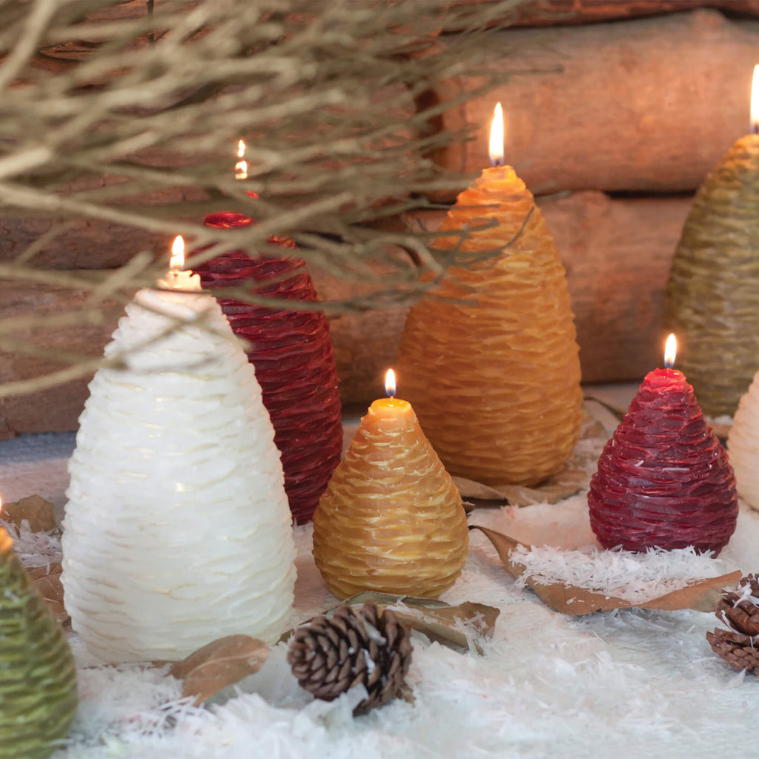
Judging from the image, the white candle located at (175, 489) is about 13.6 cm long.
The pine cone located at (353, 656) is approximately 4.2 cm in width.
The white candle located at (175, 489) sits 51.8 cm from the camera.
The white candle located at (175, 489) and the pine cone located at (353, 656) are 8.4 cm apart.
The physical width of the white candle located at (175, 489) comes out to 7.6 cm.
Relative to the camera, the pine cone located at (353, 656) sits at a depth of 50.9 cm.
